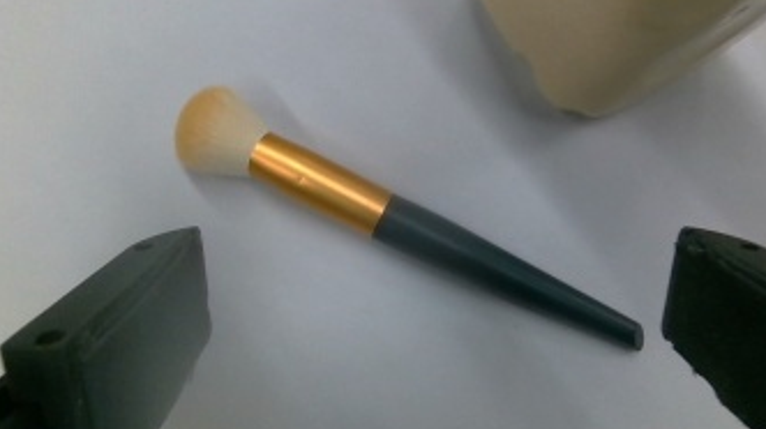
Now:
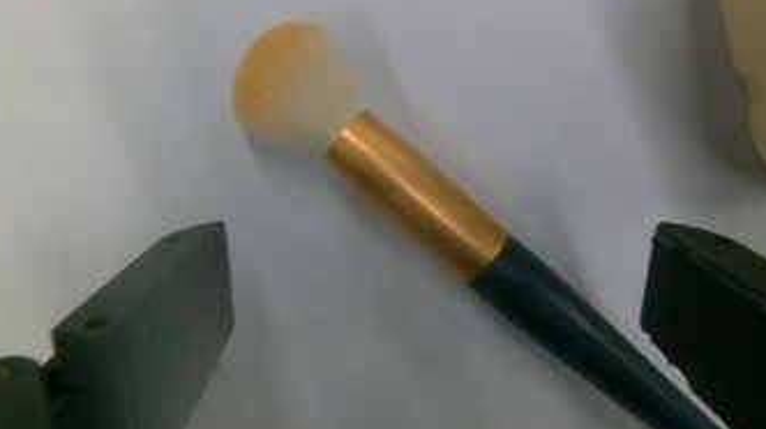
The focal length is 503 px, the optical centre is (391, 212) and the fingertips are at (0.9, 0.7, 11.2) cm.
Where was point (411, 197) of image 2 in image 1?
[314, 179]
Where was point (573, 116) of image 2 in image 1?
[422, 110]
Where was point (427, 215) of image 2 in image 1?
[328, 190]
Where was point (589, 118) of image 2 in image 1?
[434, 109]
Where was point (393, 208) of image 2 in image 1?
[302, 192]
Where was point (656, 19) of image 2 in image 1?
[457, 38]
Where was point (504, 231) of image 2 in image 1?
[388, 191]
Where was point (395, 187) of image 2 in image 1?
[301, 176]
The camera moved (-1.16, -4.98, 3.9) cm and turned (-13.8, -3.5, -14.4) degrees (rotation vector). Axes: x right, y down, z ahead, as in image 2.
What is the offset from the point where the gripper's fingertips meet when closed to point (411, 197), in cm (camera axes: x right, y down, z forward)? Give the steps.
In image 1: (314, 179)
Lens distortion: small
Corrected for the turn = (314, 179) rotated by (13.8, 3.5, 14.4) degrees = (369, 39)
Shift in y = 39 - 197 = -158 px
Pixels from centre = 39 - 212 = -173 px
Depth = (focal length · move down - pixels from centre · move ahead) / shift = (503 · (-4.98) - (-173) · 3.9) / (-158) = (-2504.94 - (-674.7)) / (-158) = -1830.24 / (-158) = 11.6 cm
Right of the camera = (x - centre x) · depth / focal length = (411 - 391) · 11.6 / 503 = 0.5 cm
Down from the camera = (y - centre y) · depth / focal length = (197 - 212) · 11.6 / 503 = -0.3 cm
Offset = (right, down, depth) - fingertips = (0.5, -0.3, 11.6) - (0.9, 0.7, 11.2) = (-0.4, -1.0, 0.4) cm
Is that point where the fingertips would close? maybe
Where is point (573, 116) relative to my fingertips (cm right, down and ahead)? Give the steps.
In image 1: (422, 110)
Lens distortion: small
Corrected for the turn = (422, 110) rotated by (13.8, 3.5, 14.4) degrees = (499, -9)
Shift in y = -9 - 116 = -125 px
Pixels from centre = -9 - 212 = -221 px
Depth = (focal length · move down - pixels from centre · move ahead) / shift = (503 · (-4.98) - (-221) · 3.9) / (-125) = (-2504.94 - (-861.9)) / (-125) = -1643.04 / (-125) = 13.1 cm
Right of the camera = (x - centre x) · depth / focal length = (573 - 391) · 13.1 / 503 = 4.7 cm
Down from the camera = (y - centre y) · depth / focal length = (116 - 212) · 13.1 / 503 = -2.5 cm
Offset = (right, down, depth) - fingertips = (4.7, -2.5, 13.1) - (0.9, 0.7, 11.2) = (3.8, -3.2, 1.9) cm
Is that point where the fingertips would close? no
